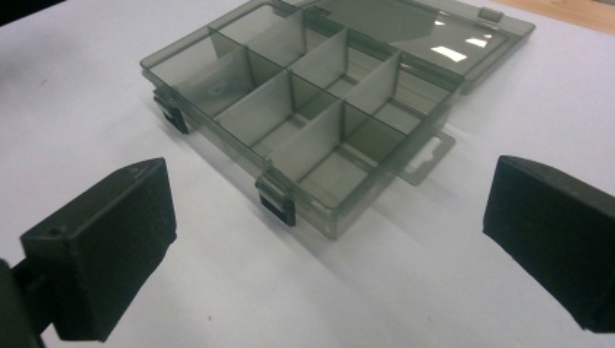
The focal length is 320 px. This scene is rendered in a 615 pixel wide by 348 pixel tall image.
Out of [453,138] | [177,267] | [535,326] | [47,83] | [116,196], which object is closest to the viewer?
[116,196]

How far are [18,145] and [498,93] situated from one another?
387mm

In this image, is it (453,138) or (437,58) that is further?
(437,58)

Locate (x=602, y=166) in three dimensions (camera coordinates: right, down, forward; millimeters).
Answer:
(189, -5, 201)

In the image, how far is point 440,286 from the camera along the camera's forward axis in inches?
6.57

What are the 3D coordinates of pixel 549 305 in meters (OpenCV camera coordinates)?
(0.121, 0.066, 0.157)

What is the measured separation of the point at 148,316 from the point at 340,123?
6.26 inches

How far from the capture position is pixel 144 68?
233 millimetres

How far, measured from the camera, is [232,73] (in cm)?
24.3

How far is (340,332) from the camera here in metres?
0.158

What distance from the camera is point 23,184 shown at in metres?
0.229

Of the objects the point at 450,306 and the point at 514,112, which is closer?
the point at 450,306

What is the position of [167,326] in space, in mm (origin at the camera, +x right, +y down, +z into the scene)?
(-74, 81, 166)

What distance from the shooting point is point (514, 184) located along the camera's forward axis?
80mm

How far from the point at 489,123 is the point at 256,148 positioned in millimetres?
172

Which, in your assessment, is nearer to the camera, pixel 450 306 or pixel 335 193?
pixel 450 306

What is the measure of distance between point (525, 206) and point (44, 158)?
30.8 centimetres

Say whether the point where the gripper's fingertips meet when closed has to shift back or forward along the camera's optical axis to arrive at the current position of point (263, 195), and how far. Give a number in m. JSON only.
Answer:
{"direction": "forward", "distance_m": 0.070}

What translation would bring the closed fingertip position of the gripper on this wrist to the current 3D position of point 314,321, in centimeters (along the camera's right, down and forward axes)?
(-0.5, 6.9, 5.0)

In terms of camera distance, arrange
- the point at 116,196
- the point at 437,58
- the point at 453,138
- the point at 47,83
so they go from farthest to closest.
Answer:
the point at 47,83
the point at 437,58
the point at 453,138
the point at 116,196

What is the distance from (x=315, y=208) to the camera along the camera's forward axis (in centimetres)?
15.8

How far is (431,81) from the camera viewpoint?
0.215 m

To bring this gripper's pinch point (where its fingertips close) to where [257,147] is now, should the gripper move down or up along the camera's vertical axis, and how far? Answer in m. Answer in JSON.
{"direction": "up", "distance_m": 0.026}

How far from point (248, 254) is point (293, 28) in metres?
0.187

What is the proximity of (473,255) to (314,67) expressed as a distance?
16.4 centimetres

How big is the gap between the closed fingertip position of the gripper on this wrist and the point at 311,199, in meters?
0.045

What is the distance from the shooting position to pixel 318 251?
18.4cm
